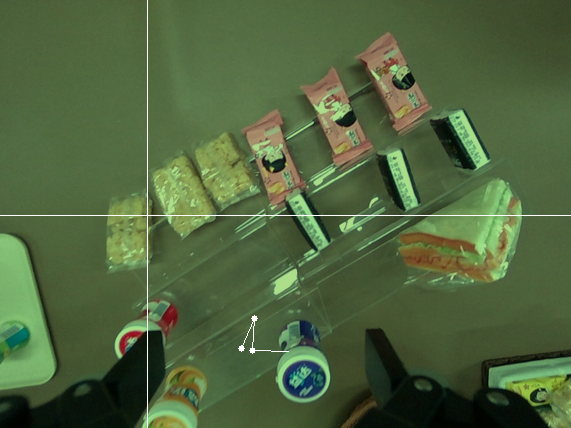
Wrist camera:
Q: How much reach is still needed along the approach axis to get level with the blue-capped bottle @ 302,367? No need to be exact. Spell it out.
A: Eighteen centimetres
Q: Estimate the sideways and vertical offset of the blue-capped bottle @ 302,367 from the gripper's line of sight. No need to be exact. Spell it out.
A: Two centimetres right / thirteen centimetres down
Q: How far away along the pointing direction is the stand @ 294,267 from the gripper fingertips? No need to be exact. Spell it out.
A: Forty-one centimetres
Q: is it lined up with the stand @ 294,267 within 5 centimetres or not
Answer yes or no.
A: No
